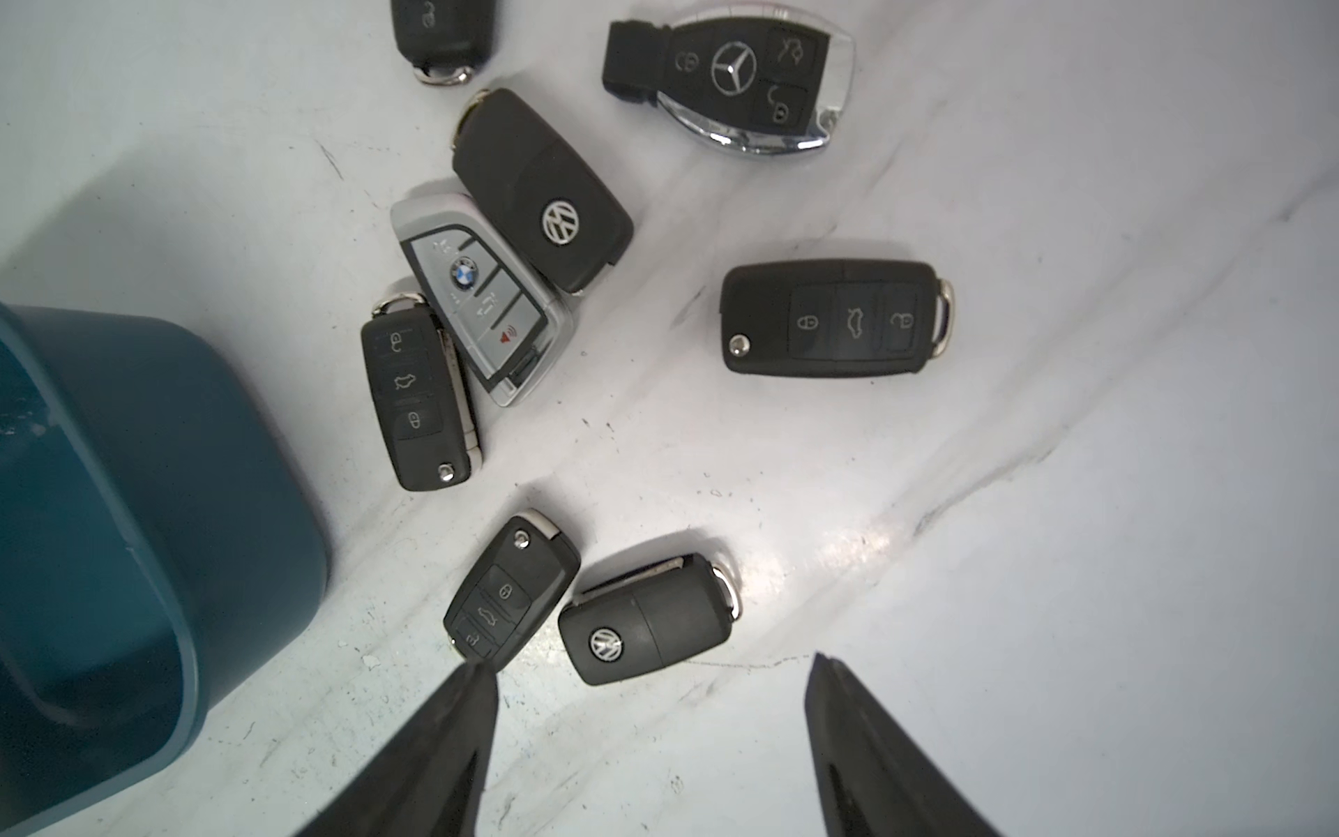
> Is the flip key at 541,196 too wide to be grasped by fingers that can open only to 0.02 m?
1. No
2. Yes
2
> From this view, does the black key at 523,573 appear wider than 0.05 m?
1. Yes
2. No
2
> Toward the car key at 834,318: must the black key at 523,573 shift left or right in the frame?
1. right
2. left
1
> In this photo, with respect to the flip key at 541,196, does the car key at 834,318 appear left or right?
1. right
2. left
1
